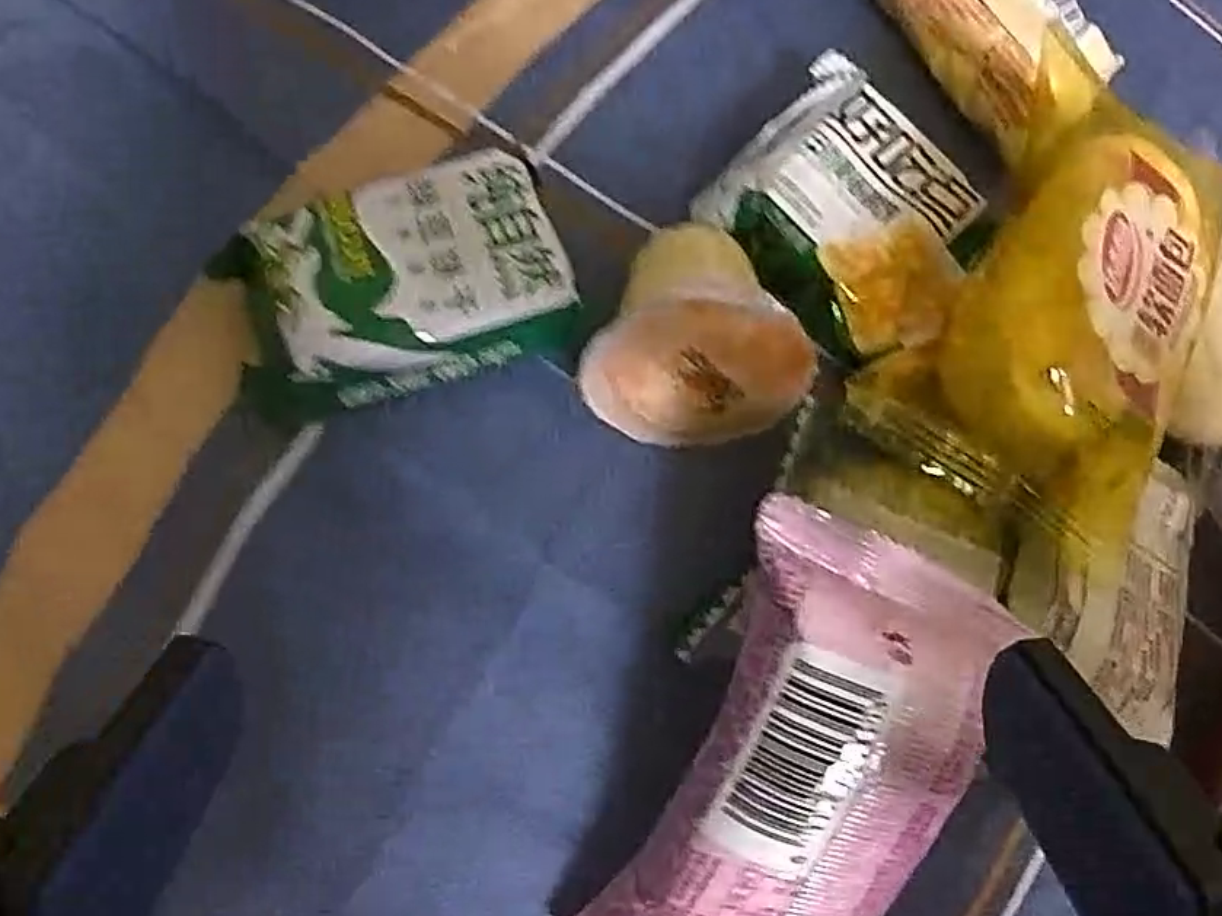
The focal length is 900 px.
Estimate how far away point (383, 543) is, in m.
0.184
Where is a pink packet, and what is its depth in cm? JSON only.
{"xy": [832, 768], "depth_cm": 13.4}
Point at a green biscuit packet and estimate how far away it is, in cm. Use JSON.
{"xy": [436, 275], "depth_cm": 17.8}
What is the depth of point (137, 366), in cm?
18.9
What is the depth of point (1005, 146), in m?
0.221
